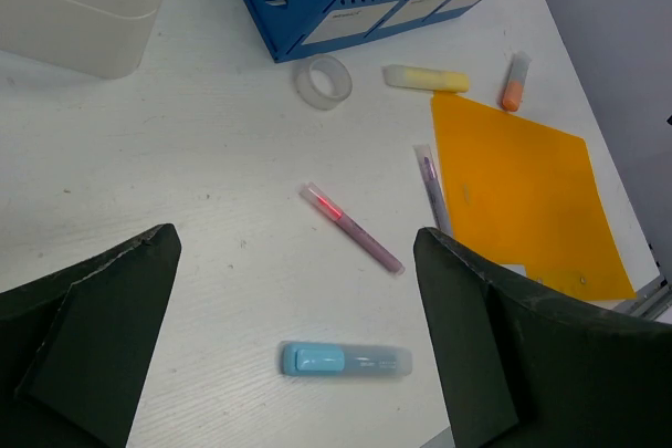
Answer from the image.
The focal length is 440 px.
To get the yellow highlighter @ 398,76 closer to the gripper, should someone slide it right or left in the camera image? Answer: left
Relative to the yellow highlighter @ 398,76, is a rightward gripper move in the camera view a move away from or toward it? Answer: toward
